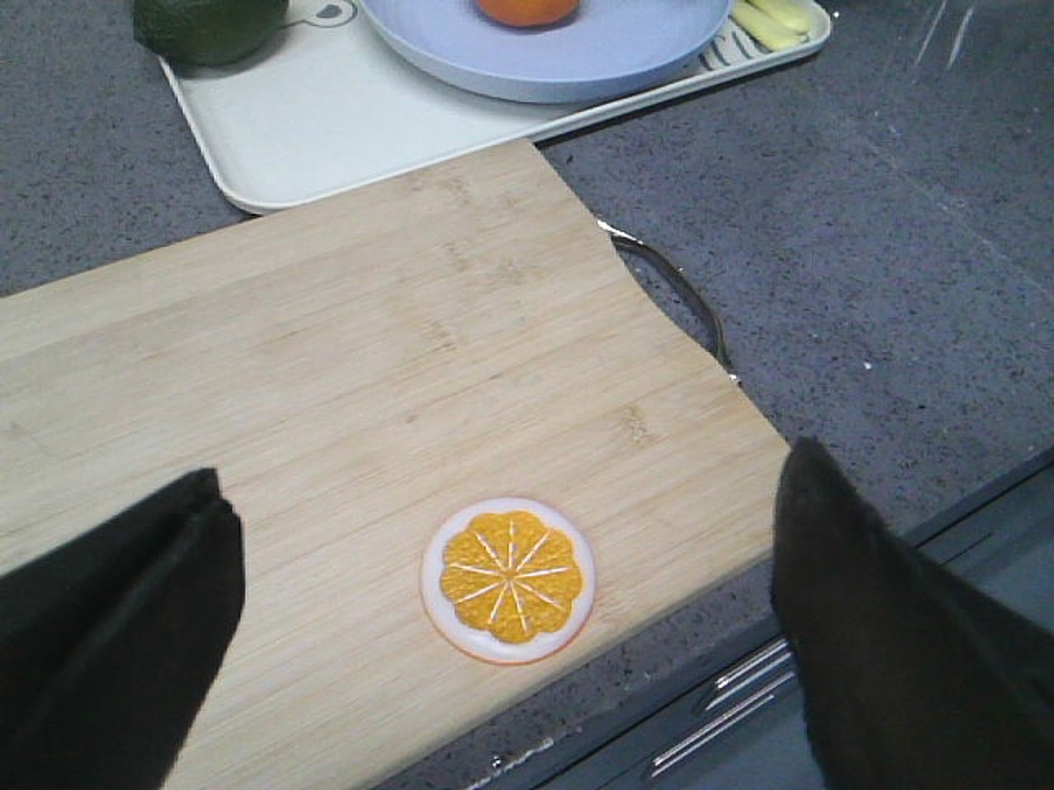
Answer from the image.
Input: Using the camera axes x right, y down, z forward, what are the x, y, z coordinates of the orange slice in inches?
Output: -0.3, 2.9, 10.7
